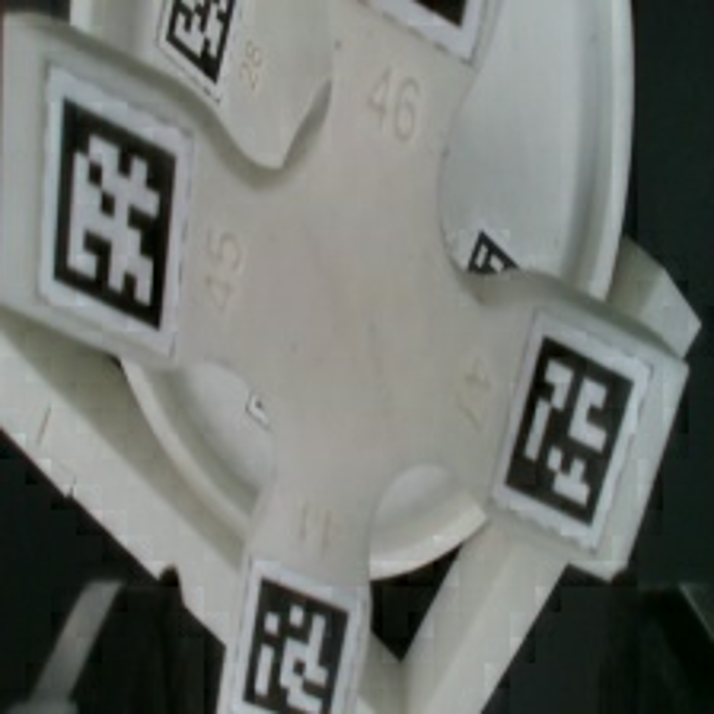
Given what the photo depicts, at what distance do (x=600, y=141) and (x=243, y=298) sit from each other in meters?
0.152

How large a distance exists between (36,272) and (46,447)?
0.120 meters

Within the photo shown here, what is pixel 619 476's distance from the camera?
0.105m

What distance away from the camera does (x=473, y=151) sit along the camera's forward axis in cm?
19.7

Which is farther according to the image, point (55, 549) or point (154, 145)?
point (55, 549)

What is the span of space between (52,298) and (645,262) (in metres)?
0.191

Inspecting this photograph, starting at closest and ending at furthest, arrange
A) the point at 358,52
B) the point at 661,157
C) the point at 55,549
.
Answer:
the point at 358,52, the point at 661,157, the point at 55,549

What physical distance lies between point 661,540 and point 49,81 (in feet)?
0.854

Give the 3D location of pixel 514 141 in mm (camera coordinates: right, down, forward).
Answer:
(60, -46, 197)

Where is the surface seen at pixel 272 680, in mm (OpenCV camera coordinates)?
(-20, 42, 115)

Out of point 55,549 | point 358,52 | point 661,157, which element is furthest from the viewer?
point 55,549

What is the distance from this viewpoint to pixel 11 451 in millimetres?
226

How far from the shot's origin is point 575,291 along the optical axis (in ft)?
0.334

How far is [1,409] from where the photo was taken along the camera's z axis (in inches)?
7.45

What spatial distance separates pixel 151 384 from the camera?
0.671ft

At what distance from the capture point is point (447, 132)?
0.296 ft

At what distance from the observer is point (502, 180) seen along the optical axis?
200 mm

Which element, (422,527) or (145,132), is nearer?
(145,132)

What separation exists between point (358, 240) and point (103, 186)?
46 millimetres

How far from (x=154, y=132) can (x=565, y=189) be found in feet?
0.531

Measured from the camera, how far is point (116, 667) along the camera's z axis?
0.222 ft

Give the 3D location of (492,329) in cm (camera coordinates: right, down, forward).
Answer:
(2.5, -0.2, 9.8)

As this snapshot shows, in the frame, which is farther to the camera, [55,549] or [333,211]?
[55,549]
